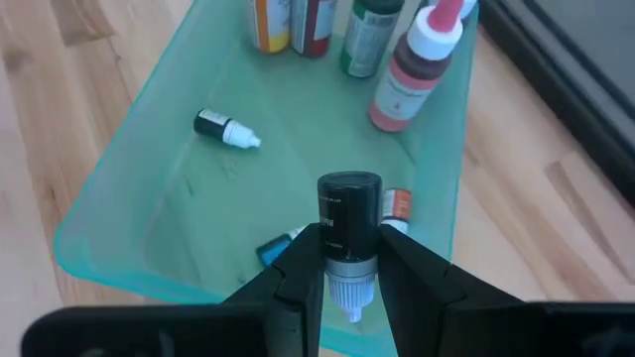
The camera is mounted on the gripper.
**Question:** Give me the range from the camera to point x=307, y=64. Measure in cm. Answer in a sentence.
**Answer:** Measured from the camera, point x=307, y=64 is 27.6 cm away.

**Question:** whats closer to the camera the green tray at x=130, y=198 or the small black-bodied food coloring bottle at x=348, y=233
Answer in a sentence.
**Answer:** Measured from the camera, the closer of the green tray at x=130, y=198 and the small black-bodied food coloring bottle at x=348, y=233 is the small black-bodied food coloring bottle.

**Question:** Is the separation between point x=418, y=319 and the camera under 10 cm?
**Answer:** Yes.

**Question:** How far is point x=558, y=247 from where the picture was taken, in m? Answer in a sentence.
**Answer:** Measured from the camera, point x=558, y=247 is 0.241 m away.

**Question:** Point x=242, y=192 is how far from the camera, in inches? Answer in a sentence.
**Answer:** The camera sees point x=242, y=192 at a depth of 9.1 in.

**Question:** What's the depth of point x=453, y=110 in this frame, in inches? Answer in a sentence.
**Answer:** In camera coordinates, point x=453, y=110 has a depth of 8.3 in.

